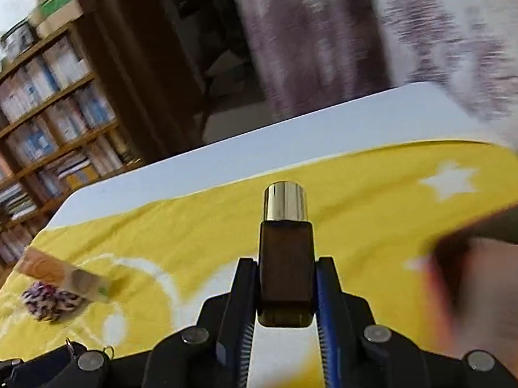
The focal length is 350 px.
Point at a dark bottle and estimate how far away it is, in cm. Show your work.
Pixel: (284, 269)
Opposite edges: (259, 254), (314, 255)
Size in pixels = √((314 − 259)² + (255 − 254)²) = 55 px
True size ≈ 1.9 cm
Distance from the camera = focal length × true size / size in pixels = 350 × 1.9 / 55 = 12.1 cm
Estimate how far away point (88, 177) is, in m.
1.612
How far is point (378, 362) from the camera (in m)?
0.070
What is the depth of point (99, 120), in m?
1.454
